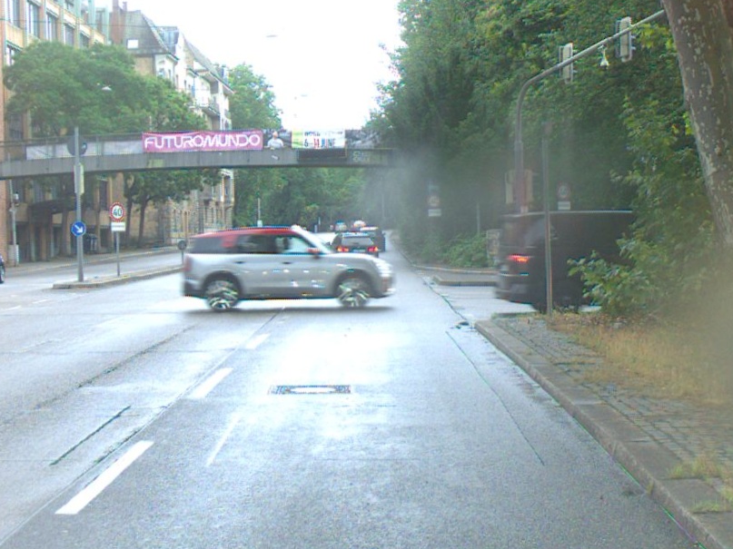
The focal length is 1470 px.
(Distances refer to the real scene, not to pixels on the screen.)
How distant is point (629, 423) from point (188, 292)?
65.5 ft

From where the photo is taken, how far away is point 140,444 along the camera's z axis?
34.9 feet

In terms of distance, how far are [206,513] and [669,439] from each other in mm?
3464

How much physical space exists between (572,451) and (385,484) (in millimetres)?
1795

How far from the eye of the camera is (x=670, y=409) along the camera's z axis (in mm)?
11460

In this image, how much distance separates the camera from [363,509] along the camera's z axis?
8332 mm

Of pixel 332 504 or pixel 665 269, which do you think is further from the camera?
pixel 665 269

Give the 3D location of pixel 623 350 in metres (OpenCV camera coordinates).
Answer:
(2.78, 0.79, 15.84)

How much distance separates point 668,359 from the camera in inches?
581

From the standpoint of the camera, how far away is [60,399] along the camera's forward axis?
1411 centimetres

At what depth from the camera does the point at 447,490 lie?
8.84 metres

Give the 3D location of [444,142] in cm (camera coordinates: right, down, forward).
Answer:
(330, -531, 6196)

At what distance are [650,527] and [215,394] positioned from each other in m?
6.94

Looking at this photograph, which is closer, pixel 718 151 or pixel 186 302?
pixel 718 151

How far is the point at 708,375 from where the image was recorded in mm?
13266

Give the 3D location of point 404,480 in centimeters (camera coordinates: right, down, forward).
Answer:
(24, 121, 912)

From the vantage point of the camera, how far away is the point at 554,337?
63.0 feet

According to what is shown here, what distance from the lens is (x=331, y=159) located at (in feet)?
245

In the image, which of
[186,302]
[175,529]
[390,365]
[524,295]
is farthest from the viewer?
[186,302]

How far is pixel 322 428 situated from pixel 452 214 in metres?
51.0

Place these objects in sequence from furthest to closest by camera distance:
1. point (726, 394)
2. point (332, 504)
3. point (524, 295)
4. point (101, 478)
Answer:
point (524, 295) > point (726, 394) > point (101, 478) > point (332, 504)

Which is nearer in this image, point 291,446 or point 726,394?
point 291,446

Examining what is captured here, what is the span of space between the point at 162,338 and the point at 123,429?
10.5m
